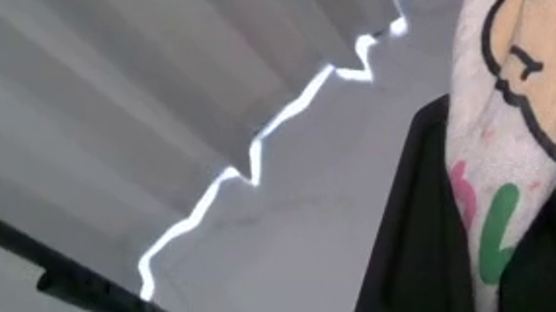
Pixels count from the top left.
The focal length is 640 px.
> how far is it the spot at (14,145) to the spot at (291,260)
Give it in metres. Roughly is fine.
0.6 metres
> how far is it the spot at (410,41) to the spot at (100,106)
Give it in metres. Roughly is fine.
0.8 metres
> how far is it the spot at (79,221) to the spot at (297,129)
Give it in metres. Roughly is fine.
0.5 metres
